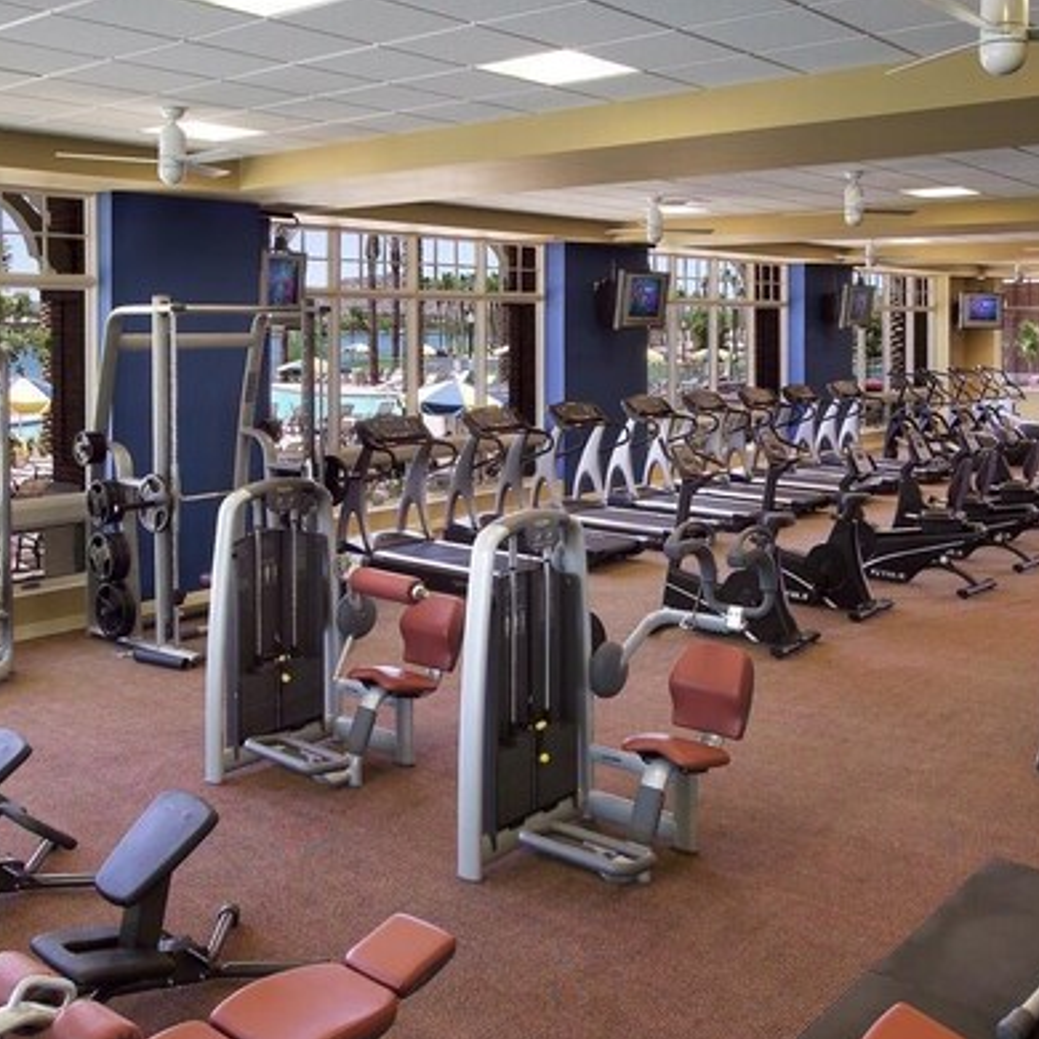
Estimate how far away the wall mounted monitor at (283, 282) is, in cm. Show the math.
Opposite edges: (283, 249), (283, 307)
True span ≈ 34.9 cm
Span in the image = 307 − 249 = 58 px
Focal length ≈ 1370 px
Depth = focal length × true span ÷ span in the image = 1370 × 34.9 ÷ 58 = 824.4 cm
